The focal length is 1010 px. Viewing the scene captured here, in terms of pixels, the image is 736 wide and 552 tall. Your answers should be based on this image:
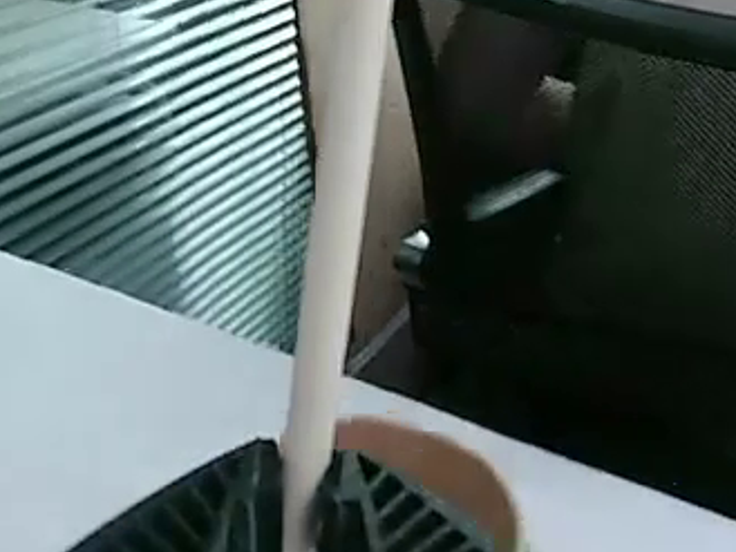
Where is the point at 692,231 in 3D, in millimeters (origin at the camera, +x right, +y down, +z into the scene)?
(207, -28, 668)

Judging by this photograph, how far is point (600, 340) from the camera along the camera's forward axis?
2.500 feet

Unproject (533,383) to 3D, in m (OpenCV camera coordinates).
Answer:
(0.130, 0.085, 0.812)

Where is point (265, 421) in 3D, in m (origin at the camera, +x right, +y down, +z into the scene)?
(-0.056, 0.080, 0.553)

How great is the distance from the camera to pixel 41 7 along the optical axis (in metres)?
0.972

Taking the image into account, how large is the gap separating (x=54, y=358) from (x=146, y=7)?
602 millimetres

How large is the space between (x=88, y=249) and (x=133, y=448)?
58.7 cm

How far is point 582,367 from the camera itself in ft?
2.561

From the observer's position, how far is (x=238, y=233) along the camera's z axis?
4.267 ft

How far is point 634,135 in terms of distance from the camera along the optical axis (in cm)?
66.4

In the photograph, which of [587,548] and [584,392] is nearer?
[587,548]

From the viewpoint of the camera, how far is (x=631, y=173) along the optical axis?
0.677 meters

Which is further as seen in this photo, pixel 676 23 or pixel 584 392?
pixel 584 392

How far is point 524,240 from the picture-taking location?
0.763m

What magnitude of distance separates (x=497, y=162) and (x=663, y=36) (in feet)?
0.642

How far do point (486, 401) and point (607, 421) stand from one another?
10.1 centimetres

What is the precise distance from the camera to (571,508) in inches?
19.54

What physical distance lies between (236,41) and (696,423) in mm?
729

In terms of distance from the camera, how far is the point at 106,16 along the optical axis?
1.047m

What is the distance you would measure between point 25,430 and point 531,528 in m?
0.273
